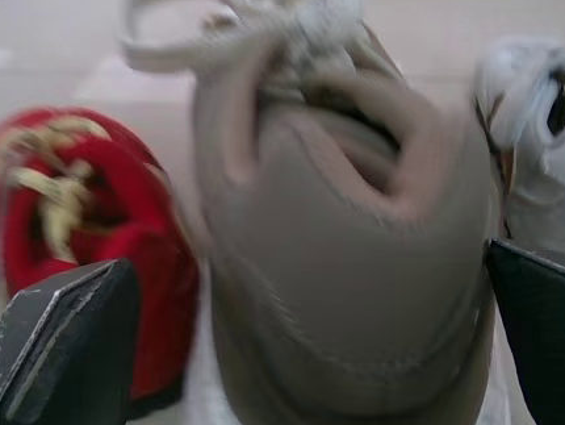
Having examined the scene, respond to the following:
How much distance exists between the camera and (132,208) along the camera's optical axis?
183 millimetres

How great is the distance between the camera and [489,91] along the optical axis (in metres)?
0.291

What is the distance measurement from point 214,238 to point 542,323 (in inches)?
2.18

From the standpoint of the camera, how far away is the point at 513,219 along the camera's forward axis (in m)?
0.224

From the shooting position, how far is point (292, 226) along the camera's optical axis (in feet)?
0.270

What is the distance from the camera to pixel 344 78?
12.2cm

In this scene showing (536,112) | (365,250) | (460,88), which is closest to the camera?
(365,250)

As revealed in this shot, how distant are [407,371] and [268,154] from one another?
0.140 ft

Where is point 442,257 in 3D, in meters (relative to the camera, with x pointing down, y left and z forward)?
(0.007, -0.025, 0.083)

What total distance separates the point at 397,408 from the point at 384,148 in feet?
0.177

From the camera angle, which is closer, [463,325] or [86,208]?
[463,325]

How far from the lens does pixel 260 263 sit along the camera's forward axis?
84 mm

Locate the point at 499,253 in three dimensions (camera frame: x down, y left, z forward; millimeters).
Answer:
(7, -37, 90)

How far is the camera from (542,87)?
8.49 inches

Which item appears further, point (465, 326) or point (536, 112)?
point (536, 112)

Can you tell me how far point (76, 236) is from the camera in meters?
0.179

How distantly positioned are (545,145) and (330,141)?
14.0cm

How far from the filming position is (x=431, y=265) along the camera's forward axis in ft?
0.267

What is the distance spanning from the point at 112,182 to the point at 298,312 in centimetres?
13.1

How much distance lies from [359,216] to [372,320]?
16mm

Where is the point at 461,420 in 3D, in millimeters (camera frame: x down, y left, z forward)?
(37, -32, 92)

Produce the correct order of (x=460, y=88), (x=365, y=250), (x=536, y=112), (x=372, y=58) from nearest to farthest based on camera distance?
(x=365, y=250) → (x=372, y=58) → (x=536, y=112) → (x=460, y=88)

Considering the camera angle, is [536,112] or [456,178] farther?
[536,112]
